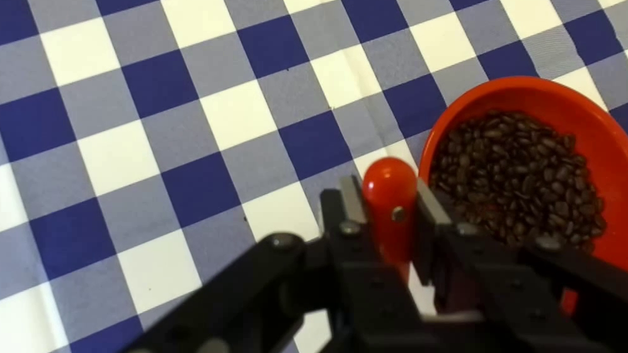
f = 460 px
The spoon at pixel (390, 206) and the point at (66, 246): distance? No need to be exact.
23 centimeters
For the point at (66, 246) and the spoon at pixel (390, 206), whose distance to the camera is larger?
The point at (66, 246)
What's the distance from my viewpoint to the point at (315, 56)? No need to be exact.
35 centimeters
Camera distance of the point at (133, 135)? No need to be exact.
31 centimeters
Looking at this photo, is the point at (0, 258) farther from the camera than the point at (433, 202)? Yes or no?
Yes
